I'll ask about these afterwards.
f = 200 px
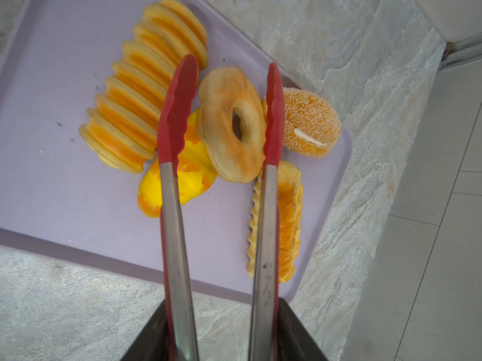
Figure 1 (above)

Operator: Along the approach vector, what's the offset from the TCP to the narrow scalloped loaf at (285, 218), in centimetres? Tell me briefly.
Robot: 13.5 centimeters along the approach axis.
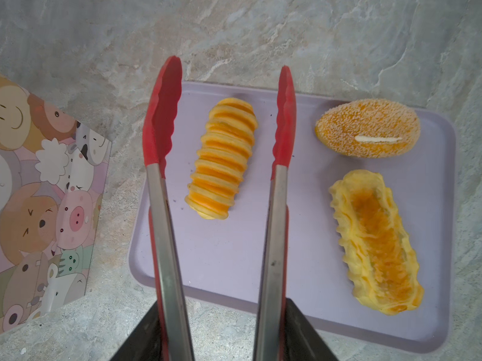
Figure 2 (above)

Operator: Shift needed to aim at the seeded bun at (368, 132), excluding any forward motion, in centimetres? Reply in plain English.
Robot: Needs 16.3 centimeters to the right and 4.5 centimeters up to point at the seeded bun at (368, 132).
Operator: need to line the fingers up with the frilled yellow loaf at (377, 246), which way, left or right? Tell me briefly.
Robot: My answer: right.
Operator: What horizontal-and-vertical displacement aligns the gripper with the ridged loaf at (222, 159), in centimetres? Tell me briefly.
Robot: Jog 0.2 centimeters to the right and 1.4 centimeters up.
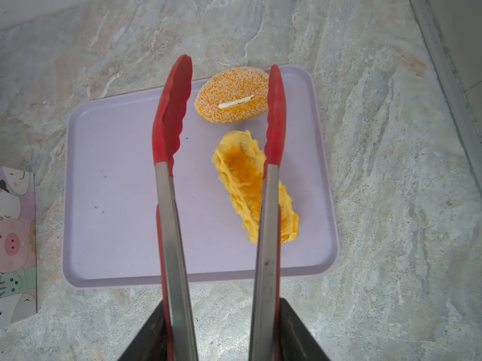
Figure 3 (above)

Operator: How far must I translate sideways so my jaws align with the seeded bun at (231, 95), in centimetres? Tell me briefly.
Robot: My estimate is 1.5 centimeters to the right.
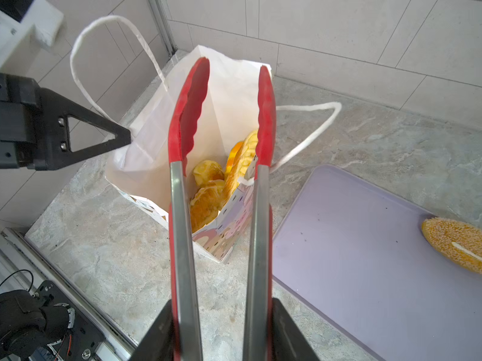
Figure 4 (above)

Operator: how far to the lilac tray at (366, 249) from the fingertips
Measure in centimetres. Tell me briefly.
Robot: Roughly 40.5 centimeters.
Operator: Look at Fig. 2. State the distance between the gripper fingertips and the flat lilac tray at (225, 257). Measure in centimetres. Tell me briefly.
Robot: That's about 17.0 centimeters.
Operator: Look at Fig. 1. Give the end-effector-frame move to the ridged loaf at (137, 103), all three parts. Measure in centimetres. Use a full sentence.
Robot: The fingertips need to go 6.8 centimeters to the left, 7.6 centimeters up and 12.1 centimeters forward.
